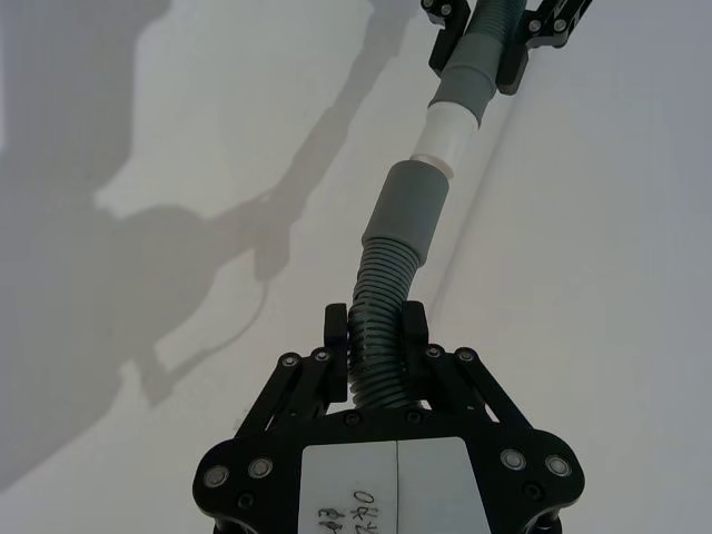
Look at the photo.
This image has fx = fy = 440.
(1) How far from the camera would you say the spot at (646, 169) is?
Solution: Roughly 18.2 inches
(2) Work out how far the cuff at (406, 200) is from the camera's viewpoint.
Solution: Roughly 6.9 inches
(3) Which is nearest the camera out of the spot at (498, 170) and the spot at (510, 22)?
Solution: The spot at (510, 22)
